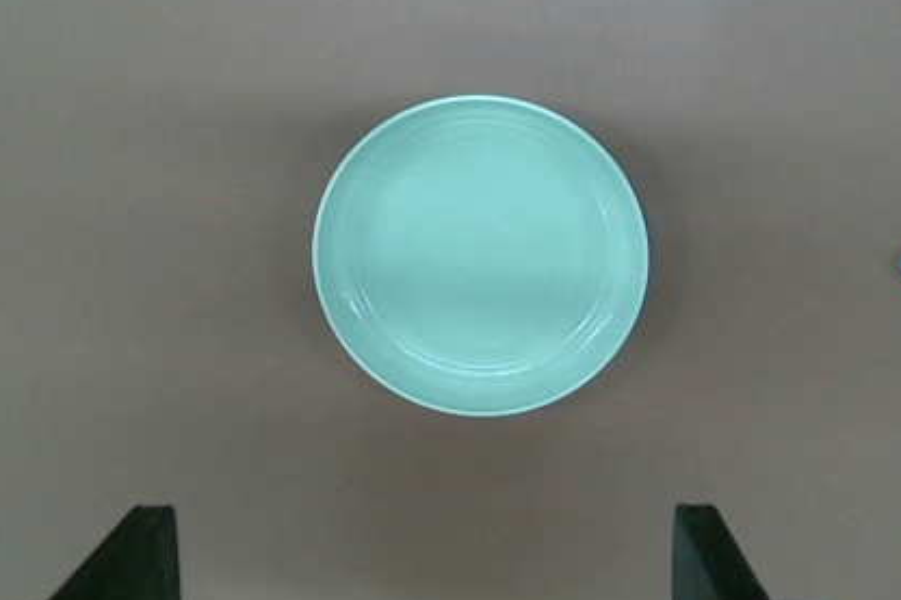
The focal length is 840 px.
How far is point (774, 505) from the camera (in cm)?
55.1
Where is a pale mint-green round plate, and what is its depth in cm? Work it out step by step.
Location: (481, 241)
Endpoints: (312, 255), (648, 255)
Apparent size = 648 - 312 = 336 px
Actual size ≈ 19.8 cm
Depth = focal length × actual size / apparent size = 840 × 19.8 / 336 = 49.5 cm
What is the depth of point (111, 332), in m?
0.544
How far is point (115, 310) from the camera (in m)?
0.540
